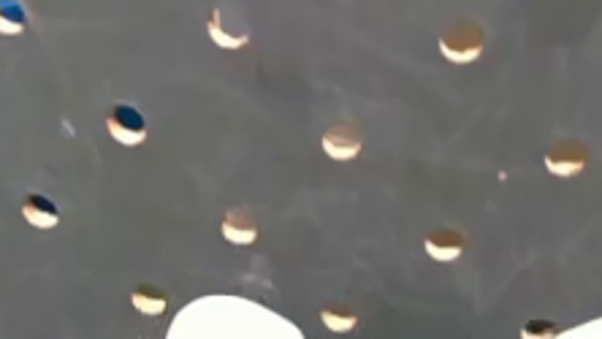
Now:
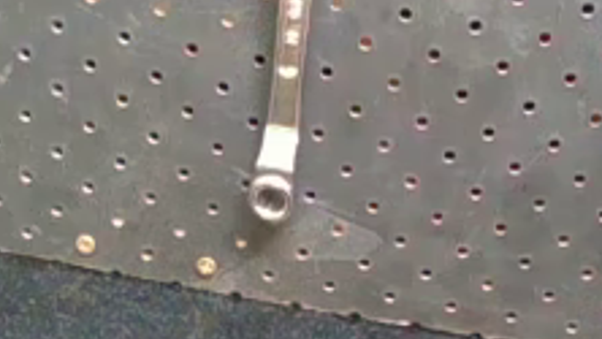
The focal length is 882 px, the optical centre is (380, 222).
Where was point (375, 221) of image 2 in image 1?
out of view
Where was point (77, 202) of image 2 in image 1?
out of view
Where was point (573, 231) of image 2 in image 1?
out of view
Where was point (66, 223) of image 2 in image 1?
out of view
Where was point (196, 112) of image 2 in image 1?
out of view
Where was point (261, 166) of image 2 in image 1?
out of view
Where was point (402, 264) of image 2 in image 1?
out of view
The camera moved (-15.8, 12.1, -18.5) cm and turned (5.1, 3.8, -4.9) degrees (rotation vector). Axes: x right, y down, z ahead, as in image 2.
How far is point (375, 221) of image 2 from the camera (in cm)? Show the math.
Match in image 1: out of view, so can't triangulate
Depth ~ 35.8 cm
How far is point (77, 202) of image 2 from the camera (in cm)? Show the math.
Match in image 1: out of view, so can't triangulate
Depth ~ 36.5 cm
